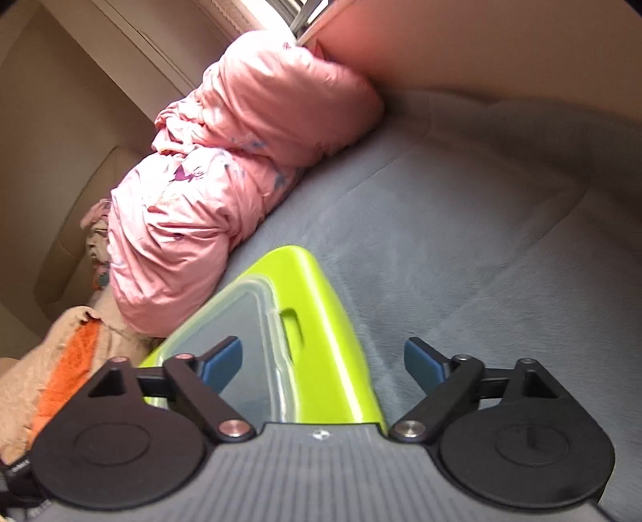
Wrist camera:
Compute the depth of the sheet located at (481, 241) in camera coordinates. I'd estimate 28.6 centimetres.
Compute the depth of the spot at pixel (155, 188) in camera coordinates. I'd estimate 56.9 centimetres.
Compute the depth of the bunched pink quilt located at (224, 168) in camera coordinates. I'd estimate 60.3 centimetres.
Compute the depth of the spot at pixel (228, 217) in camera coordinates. I'd estimate 62.6 centimetres.
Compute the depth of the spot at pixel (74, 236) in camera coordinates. I'd estimate 155.9 centimetres.
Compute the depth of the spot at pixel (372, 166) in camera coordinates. I'd estimate 55.2 centimetres.
